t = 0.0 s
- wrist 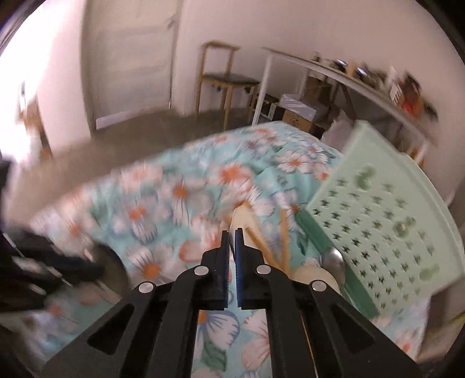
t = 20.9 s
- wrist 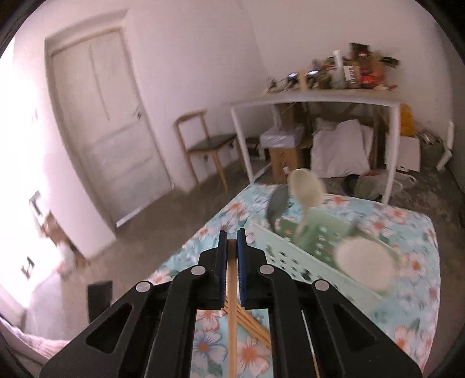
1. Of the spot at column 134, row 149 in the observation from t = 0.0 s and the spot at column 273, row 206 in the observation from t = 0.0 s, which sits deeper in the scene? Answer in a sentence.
The spot at column 134, row 149 in the observation from t = 0.0 s is further.
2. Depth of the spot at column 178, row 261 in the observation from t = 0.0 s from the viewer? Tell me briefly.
Estimated at 152 millimeters.
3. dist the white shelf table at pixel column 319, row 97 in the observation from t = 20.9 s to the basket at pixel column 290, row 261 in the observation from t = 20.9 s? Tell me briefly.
885 millimeters or so.
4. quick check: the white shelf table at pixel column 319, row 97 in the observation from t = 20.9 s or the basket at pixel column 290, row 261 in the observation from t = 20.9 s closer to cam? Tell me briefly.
The basket.
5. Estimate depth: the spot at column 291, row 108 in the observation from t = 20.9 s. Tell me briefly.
Looks like 1588 millimeters.
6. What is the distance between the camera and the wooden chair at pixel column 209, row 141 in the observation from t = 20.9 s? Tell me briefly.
Looks like 1580 millimeters.
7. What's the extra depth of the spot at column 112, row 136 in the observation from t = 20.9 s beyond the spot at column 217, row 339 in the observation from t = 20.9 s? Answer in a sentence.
It's 1145 millimeters deeper.
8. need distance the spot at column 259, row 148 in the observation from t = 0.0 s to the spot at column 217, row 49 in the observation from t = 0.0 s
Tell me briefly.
1466 millimeters
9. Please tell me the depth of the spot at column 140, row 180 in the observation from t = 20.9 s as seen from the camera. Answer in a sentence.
I'd estimate 1641 millimeters.
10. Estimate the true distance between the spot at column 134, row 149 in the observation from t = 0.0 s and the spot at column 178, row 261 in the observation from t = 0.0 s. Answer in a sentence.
I'd say 1111 millimeters.
